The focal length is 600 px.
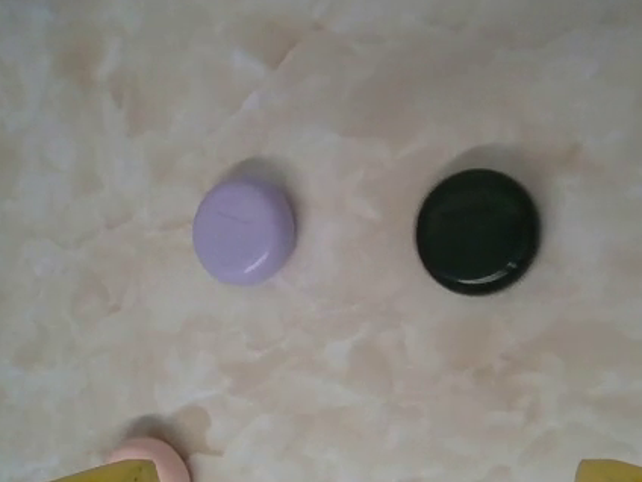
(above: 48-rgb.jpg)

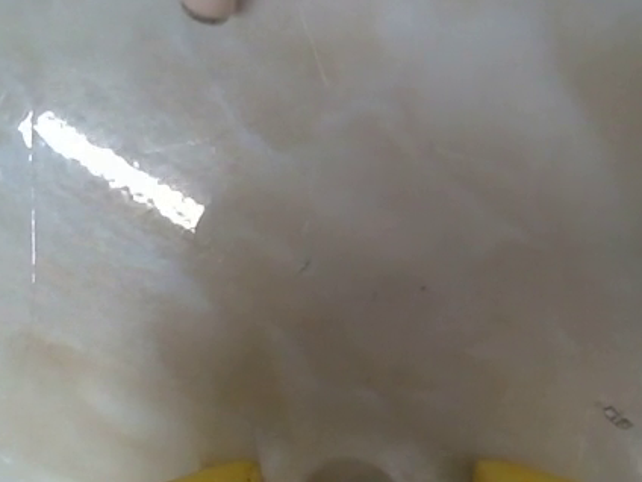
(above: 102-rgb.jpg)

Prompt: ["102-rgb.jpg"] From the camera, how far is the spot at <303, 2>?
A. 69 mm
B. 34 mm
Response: A

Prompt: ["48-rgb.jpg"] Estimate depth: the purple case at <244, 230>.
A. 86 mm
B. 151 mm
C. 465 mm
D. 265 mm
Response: D

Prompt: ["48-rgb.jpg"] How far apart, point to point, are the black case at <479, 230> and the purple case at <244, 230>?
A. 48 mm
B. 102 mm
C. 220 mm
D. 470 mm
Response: B

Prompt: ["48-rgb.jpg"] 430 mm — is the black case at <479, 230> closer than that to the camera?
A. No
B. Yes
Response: B

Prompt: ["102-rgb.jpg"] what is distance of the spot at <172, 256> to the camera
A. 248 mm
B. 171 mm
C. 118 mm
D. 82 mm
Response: D

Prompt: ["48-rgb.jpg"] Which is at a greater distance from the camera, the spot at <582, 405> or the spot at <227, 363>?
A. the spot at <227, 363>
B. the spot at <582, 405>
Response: A

